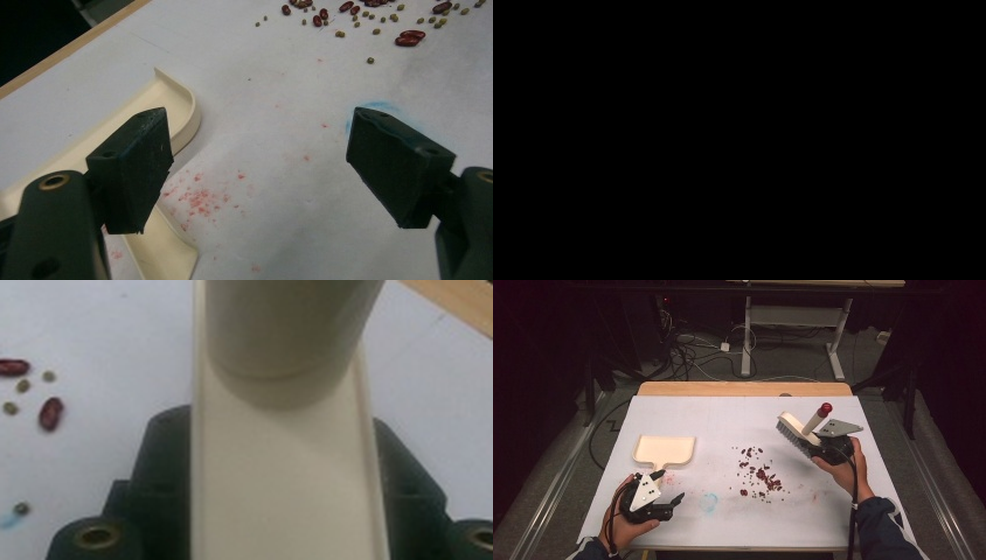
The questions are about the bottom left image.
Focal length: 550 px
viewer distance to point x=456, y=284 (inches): 15.2
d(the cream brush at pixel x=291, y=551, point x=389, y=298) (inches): 11.1
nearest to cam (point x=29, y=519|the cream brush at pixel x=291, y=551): cream brush at pixel x=291, y=551
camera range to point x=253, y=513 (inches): 3.1
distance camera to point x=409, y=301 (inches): 13.2
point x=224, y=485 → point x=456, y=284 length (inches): 14.0
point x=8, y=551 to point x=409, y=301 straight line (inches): 10.4
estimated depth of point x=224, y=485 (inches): 3.2
